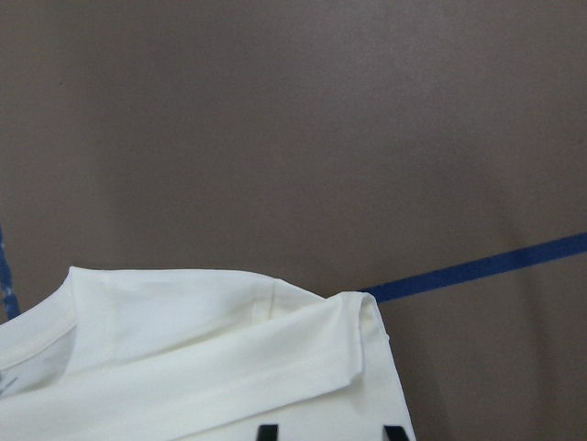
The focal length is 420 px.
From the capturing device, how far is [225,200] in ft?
0.86

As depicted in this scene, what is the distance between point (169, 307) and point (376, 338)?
125 millimetres

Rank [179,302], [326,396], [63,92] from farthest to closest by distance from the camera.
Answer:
[63,92] → [179,302] → [326,396]

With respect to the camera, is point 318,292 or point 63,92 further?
point 63,92

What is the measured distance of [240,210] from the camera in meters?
0.26

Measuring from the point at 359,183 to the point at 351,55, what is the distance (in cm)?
7.6

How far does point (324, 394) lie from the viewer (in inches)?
9.34

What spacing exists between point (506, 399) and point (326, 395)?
9.6cm

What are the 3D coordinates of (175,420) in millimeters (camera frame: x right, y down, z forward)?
(-71, 120, 253)

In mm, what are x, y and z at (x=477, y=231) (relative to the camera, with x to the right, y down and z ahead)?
(101, 7, 234)

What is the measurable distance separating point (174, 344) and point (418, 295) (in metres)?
0.15

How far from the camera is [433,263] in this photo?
0.779 ft

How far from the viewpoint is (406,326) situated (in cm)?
23.8

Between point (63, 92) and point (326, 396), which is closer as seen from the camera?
point (326, 396)

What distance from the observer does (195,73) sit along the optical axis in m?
0.27

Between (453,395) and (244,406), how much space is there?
118mm

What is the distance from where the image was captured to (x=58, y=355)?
272mm

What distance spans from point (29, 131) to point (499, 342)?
1.061ft

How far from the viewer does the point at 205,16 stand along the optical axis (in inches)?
10.63

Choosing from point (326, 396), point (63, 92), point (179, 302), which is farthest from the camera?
point (63, 92)

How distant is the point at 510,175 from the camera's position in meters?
0.23

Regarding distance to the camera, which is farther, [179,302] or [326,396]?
[179,302]

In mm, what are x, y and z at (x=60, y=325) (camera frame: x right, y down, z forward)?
(-151, 69, 273)
